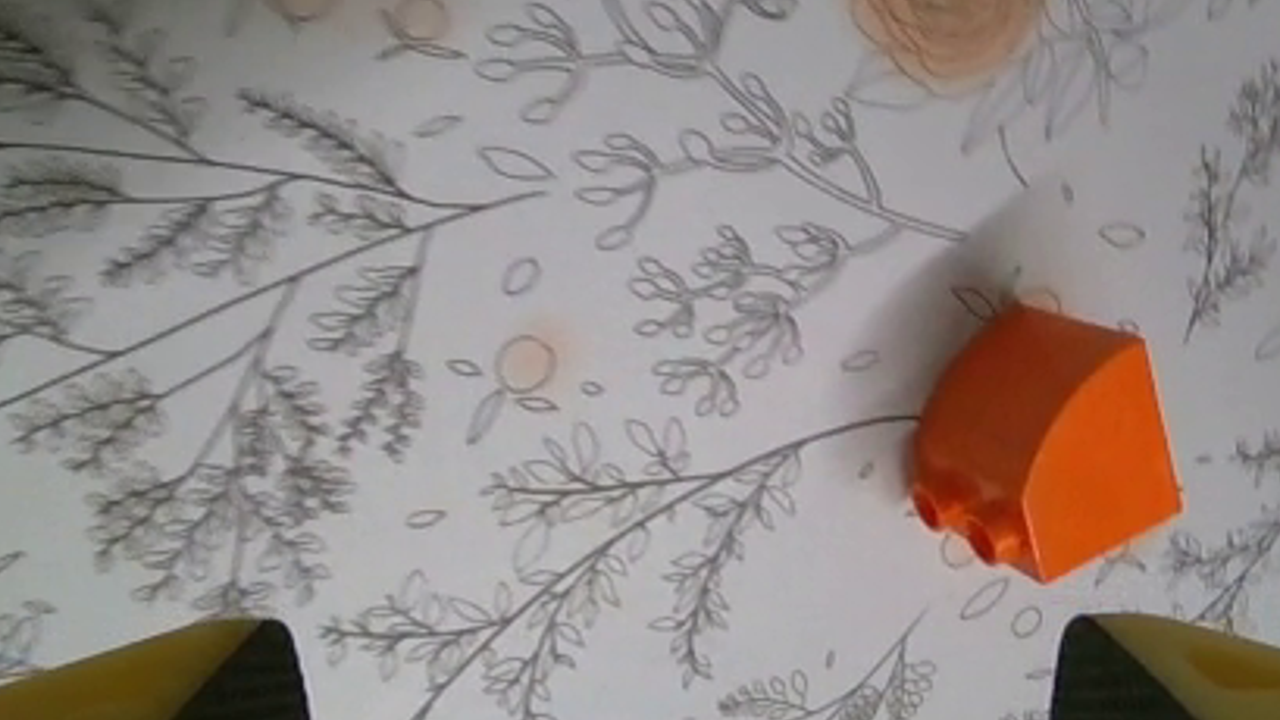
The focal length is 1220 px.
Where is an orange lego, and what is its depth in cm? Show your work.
Location: (1043, 461)
Edge pixels: (925, 414), (1176, 482)
Size in pixels = sqrt((1176 - 925)^2 + (482 - 414)^2) = 260 px
Actual size: about 4.1 cm
Distance = focal length * actual size / size in pixels = 1220 * 4.1 / 260 = 19.2 cm
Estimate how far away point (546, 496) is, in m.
0.193
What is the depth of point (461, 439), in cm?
18.8
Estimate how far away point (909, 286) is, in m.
0.211
